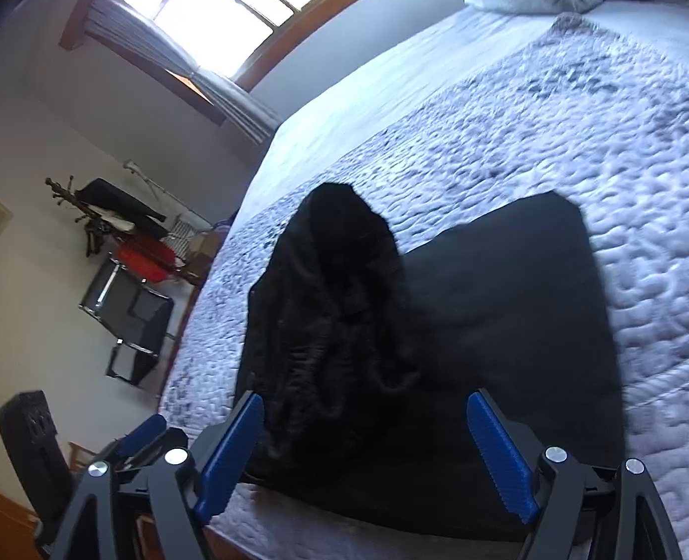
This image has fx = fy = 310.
farther from viewpoint the point at (281,76) vs the point at (160,169): The point at (160,169).
farther from viewpoint the point at (159,375) vs the point at (191,80): The point at (159,375).
farther from viewpoint the point at (585,316) vs the point at (191,431): The point at (191,431).
the point at (458,368) range from camera: 0.17 m.
real distance the point at (160,169) to the point at (191,80): 1.09 m.
distance the point at (585,316) to the point at (159,375): 2.88 m.
